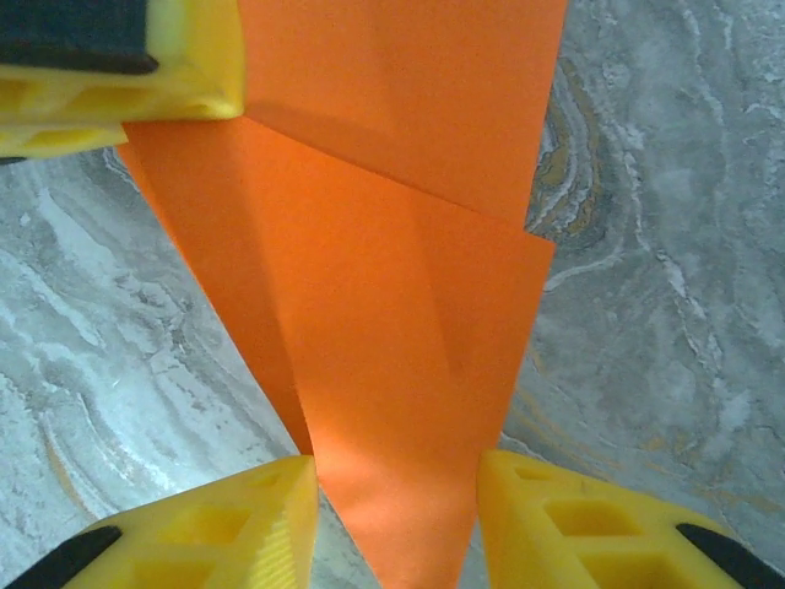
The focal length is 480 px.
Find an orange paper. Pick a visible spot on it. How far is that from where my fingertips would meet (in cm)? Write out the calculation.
Where the fingertips would meet: at (399, 476), depth ~ 9.3 cm
Orange paper: at (374, 301), depth ~ 10.5 cm
Forward = object depth - fingertip depth = 10.5 - 9.3 = 1.2 cm
Right of the fingertips ~ -0.5 cm
Down from the fingertips ~ -3.4 cm
Distance = sqrt(forward**2 + right**2 + down**2) = sqrt(1.2**2 + (-0.5)**2 + (-3.4)**2) = 3.6 cm
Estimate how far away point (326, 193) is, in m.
0.11
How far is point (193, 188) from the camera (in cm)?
10.4
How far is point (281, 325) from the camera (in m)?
0.10
